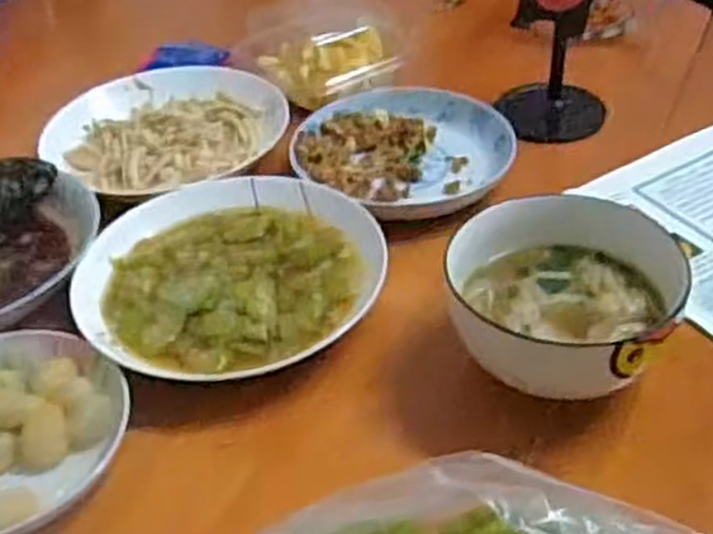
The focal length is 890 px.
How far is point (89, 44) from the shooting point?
42.72 inches

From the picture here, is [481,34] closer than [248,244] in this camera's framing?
No

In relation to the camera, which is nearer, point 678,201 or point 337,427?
point 337,427

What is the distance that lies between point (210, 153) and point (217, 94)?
91 millimetres

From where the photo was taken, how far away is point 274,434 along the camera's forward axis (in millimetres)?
529

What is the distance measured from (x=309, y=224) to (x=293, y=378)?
0.465ft

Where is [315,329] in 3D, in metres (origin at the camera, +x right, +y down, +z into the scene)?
(-0.025, 0.039, 0.553)

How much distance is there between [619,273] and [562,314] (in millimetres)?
52

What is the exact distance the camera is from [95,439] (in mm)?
505

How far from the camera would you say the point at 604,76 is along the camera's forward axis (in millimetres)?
861

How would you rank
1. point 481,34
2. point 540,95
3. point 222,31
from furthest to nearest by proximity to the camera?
point 222,31, point 481,34, point 540,95

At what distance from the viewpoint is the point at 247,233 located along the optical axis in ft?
2.114

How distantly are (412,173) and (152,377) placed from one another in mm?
275

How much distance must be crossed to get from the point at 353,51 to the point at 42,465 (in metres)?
0.491

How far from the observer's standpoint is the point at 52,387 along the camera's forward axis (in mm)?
528

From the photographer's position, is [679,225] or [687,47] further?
[687,47]

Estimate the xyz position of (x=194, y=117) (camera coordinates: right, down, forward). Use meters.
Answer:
(-0.141, -0.131, 0.774)

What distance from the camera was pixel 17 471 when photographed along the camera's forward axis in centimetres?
49.5

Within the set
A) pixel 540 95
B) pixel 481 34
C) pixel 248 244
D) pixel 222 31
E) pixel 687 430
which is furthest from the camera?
pixel 222 31

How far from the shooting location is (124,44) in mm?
1082

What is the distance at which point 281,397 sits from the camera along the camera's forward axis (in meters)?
0.539

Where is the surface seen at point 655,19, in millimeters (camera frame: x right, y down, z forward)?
(300, -249, 892)

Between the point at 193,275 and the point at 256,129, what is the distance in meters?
0.204
